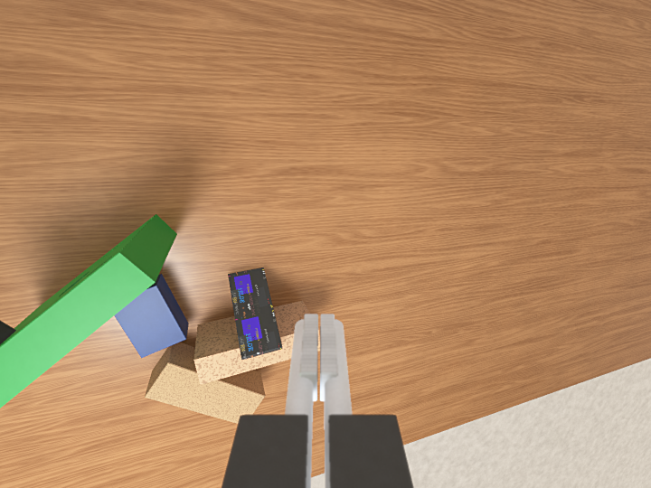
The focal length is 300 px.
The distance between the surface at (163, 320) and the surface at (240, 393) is 12.7 centimeters.
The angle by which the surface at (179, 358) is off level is 90 degrees.
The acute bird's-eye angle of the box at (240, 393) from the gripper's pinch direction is 36 degrees.
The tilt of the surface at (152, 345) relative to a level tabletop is 0 degrees.
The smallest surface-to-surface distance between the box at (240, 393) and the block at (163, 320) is 1.1 centimeters.
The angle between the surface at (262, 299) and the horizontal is 52 degrees.
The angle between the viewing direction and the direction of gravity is 25 degrees.
